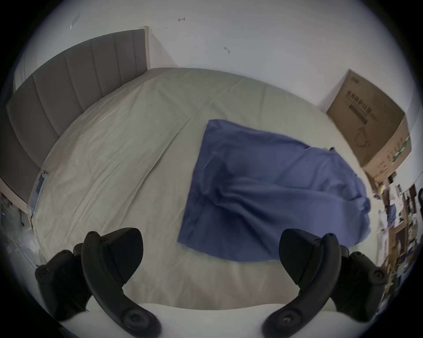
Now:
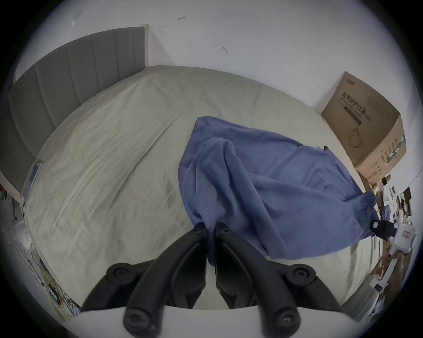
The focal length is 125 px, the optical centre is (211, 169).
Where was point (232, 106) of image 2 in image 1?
[239, 111]
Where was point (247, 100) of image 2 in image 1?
[253, 102]
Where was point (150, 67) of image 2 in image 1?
[152, 70]
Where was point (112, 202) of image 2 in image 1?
[123, 217]
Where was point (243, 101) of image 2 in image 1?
[250, 104]
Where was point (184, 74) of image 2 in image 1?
[187, 76]
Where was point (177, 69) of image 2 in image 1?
[179, 71]
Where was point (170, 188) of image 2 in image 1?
[181, 203]
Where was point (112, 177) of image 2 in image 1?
[121, 192]
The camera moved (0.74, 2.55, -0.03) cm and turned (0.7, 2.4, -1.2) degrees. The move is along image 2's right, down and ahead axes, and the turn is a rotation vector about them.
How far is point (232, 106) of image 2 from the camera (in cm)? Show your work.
In image 1: (239, 111)
Lens distortion: too large to triangulate
Depth by eye ≈ 37.4 cm
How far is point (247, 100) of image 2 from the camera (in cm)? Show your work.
In image 1: (253, 102)
Lens distortion: too large to triangulate
Depth by eye ≈ 43.4 cm
